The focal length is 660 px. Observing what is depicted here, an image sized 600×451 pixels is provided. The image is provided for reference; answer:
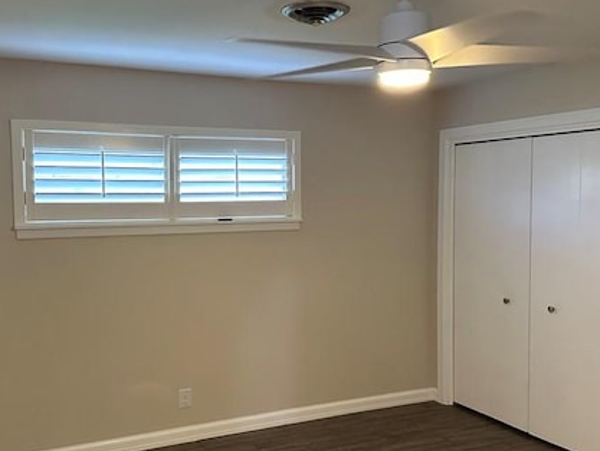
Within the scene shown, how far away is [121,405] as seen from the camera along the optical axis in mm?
3924

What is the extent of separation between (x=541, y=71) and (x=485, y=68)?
34cm

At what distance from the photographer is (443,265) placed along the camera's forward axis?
4797 millimetres

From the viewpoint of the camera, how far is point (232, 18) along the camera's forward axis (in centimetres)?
276

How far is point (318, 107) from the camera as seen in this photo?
176 inches

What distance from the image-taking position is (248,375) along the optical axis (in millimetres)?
4304

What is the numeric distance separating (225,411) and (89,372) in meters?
0.93

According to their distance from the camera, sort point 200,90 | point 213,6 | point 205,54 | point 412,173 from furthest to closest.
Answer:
1. point 412,173
2. point 200,90
3. point 205,54
4. point 213,6

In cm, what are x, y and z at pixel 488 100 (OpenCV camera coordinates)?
(123, -82, 438)

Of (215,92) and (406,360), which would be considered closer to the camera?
(215,92)

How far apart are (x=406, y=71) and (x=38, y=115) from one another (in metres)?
2.38

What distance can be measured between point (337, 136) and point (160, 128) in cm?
125

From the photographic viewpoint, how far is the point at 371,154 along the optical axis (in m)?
4.67

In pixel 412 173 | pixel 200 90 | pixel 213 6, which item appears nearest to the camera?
pixel 213 6

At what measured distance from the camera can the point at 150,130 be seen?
3936 mm

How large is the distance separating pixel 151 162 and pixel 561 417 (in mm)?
2912

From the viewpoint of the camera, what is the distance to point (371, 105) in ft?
15.3

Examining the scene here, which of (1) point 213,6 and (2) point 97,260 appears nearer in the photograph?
(1) point 213,6

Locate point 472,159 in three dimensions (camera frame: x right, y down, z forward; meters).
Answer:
(1.18, -0.45, 4.57)

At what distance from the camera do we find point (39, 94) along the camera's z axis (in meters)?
3.63

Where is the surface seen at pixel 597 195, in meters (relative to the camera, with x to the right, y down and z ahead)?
(1.65, -0.17, 3.73)

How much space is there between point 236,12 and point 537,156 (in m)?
2.25

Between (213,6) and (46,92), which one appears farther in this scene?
(46,92)
